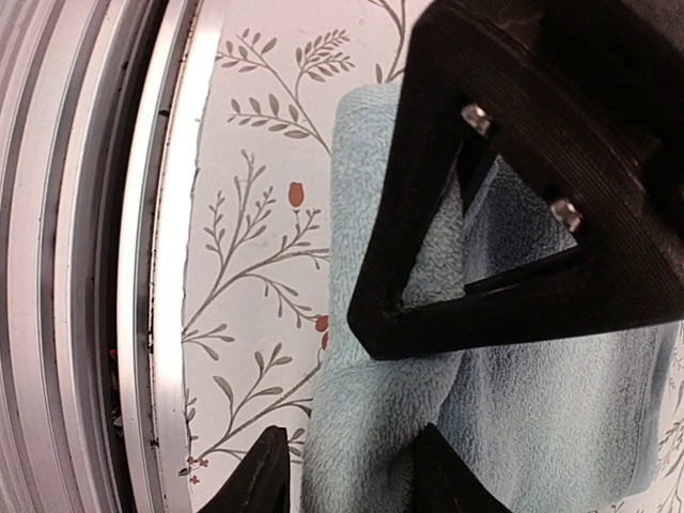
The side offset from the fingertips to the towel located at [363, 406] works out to 0.004 meters right.
